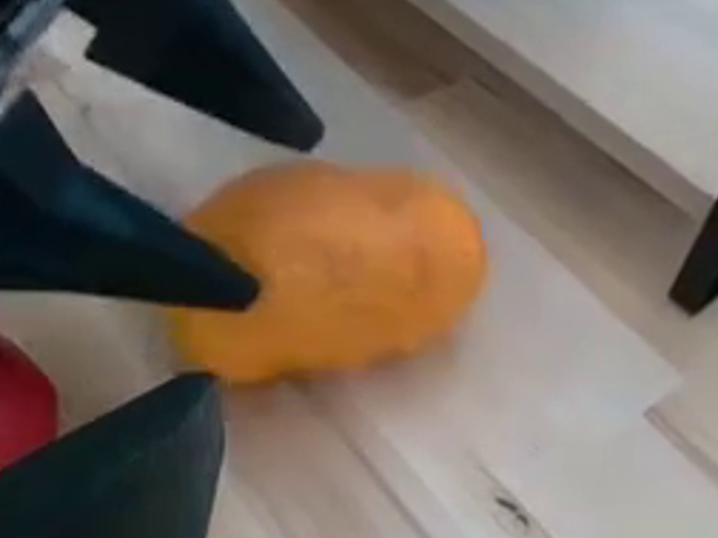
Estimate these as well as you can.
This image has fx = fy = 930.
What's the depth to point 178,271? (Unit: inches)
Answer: About 8.7 in.
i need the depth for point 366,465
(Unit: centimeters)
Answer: About 25.7 cm.
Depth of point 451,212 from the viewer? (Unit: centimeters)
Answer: About 26.4 cm.
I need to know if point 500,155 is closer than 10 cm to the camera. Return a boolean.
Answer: False
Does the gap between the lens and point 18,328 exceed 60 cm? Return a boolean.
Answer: False
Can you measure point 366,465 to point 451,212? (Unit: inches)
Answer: About 2.9 in.
